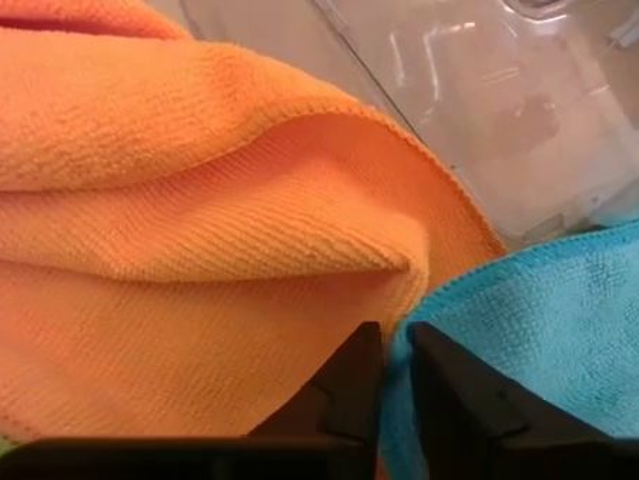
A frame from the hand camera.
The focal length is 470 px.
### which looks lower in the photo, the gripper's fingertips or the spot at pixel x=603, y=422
The spot at pixel x=603, y=422 is lower in the photo.

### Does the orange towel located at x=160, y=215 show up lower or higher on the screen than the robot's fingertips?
In the photo, the orange towel located at x=160, y=215 appears higher than the robot's fingertips.

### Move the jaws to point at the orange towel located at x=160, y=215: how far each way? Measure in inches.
About 2.4 inches left and 1.0 inches up.

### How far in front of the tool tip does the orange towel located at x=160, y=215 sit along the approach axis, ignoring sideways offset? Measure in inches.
I'd say 0.8 inches.

